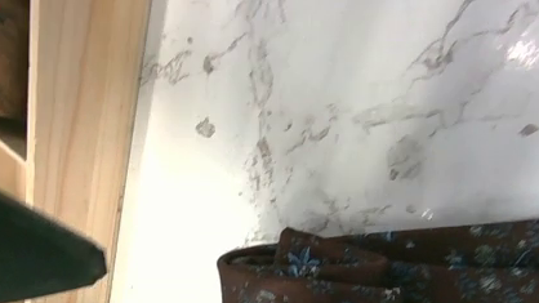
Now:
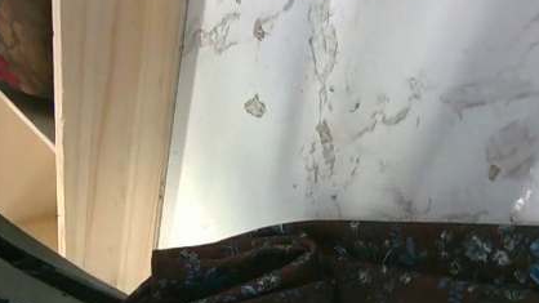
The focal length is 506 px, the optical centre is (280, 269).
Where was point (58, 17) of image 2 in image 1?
[35, 51]
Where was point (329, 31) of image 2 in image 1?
[266, 67]
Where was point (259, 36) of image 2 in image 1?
[208, 70]
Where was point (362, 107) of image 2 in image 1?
[294, 127]
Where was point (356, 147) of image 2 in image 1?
[290, 159]
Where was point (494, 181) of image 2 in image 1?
[394, 181]
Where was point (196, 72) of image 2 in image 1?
[153, 100]
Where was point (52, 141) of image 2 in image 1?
[22, 157]
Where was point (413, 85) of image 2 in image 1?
[332, 110]
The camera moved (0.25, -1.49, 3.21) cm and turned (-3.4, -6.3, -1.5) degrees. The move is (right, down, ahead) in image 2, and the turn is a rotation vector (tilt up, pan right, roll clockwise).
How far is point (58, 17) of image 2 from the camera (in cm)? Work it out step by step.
Same point in image 1: (35, 51)
Lens distortion: small
With the camera's turn undone = (35, 51) rotated by (3.4, 6.3, 1.5) degrees = (101, 20)
Shift in x = 101 - 58 = 43 px
Pixels from centre = 101 - 280 = -179 px
Depth = (focal length × move right - pixels from centre × move ahead) / shift = (506 × 0.25 - (-179) × 3.21) / 43 = (126.5 - (-574.59)) / 43 = 701.09 / 43 = 16.3 cm
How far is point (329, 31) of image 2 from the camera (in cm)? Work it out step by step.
Same point in image 1: (266, 67)
Lens distortion: small
With the camera's turn undone = (266, 67) rotated by (3.4, 6.3, 1.5) degrees = (328, 31)
Shift in x = 328 - 329 = -1 px, too small to triangulate
Depth ≈ 14.9 cm
